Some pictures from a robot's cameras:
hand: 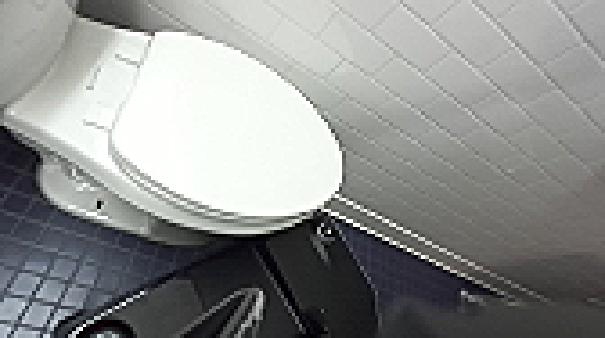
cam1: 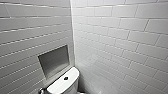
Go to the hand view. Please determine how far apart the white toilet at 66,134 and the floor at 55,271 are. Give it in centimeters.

45.8

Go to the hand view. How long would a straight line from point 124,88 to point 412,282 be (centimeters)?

135.8

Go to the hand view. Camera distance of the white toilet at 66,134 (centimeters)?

47.7

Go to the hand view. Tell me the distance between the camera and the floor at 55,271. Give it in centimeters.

75.4

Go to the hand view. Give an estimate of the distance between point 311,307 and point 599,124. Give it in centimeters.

80.2

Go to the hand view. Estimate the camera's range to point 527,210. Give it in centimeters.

110.8

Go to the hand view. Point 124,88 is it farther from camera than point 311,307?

Nope.

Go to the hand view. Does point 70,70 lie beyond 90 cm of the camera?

Nope.

